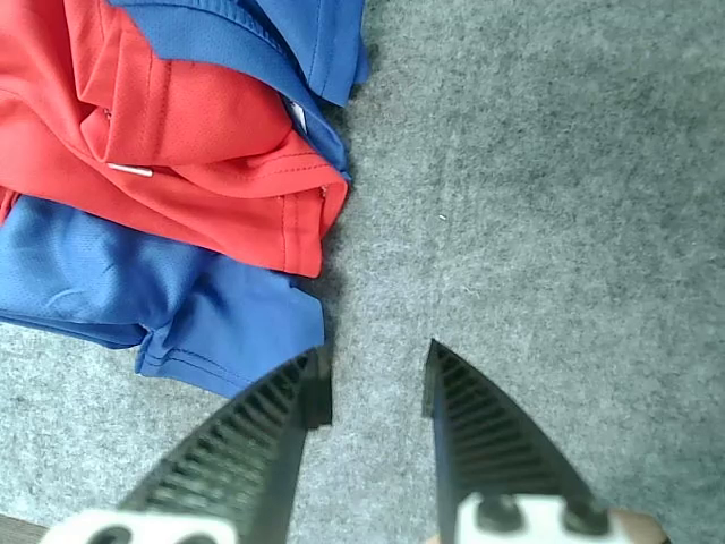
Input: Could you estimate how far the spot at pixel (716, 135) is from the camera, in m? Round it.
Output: approx. 0.22 m
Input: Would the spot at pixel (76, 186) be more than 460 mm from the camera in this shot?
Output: no
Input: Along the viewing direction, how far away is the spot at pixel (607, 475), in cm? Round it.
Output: approx. 24 cm
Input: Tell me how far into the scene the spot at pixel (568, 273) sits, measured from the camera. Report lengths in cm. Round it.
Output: approx. 24 cm
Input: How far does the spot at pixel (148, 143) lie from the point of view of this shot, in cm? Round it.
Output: approx. 19 cm
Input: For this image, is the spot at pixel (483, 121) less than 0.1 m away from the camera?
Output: no
